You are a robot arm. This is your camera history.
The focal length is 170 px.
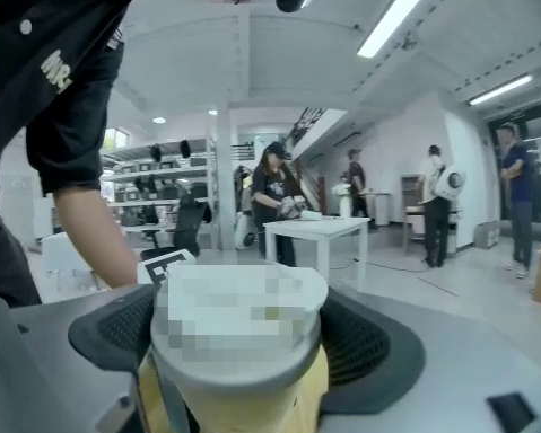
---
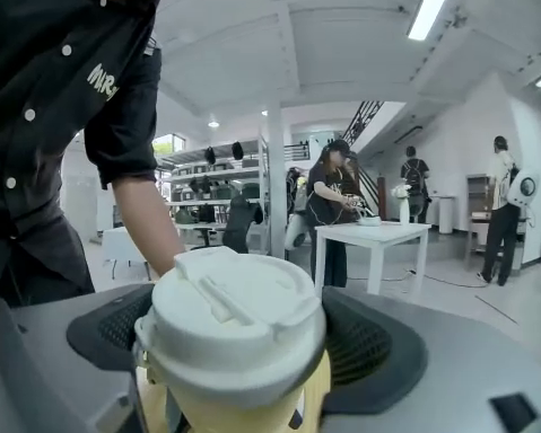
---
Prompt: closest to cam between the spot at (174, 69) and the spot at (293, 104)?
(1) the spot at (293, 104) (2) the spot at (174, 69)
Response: (2)

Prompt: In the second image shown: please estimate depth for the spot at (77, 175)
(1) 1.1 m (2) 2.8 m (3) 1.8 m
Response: (2)

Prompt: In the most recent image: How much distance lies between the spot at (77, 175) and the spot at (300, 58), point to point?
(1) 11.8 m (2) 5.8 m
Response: (2)

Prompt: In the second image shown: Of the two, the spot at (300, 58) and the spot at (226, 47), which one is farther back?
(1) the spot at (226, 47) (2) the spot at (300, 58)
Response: (2)

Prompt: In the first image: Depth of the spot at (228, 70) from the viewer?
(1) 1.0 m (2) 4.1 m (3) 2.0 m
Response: (3)

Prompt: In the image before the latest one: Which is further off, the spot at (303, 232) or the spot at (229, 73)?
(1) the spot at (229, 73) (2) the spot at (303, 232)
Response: (1)

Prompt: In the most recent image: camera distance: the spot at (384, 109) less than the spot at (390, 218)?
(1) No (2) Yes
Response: (2)

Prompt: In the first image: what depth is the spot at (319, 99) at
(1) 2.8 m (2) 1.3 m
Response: (1)

